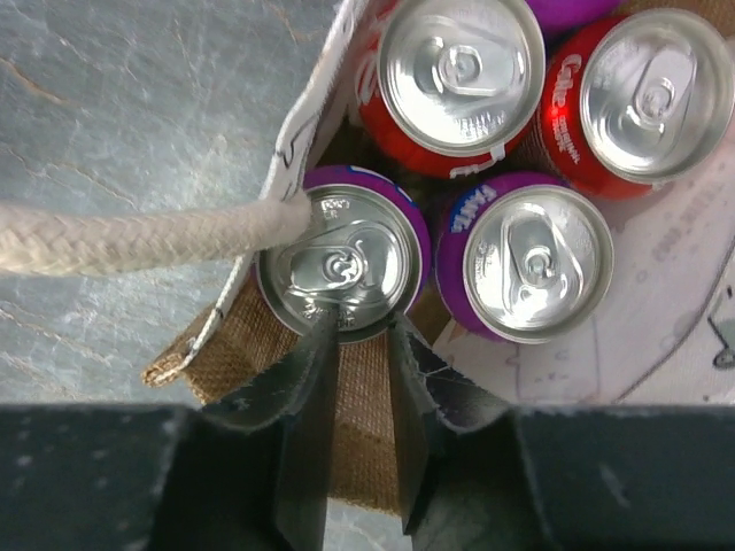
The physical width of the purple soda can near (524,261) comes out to 6.0 centimeters.
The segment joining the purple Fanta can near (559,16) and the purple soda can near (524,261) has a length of 7.9 centimeters.
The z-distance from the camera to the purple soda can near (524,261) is 15.2 centimeters.
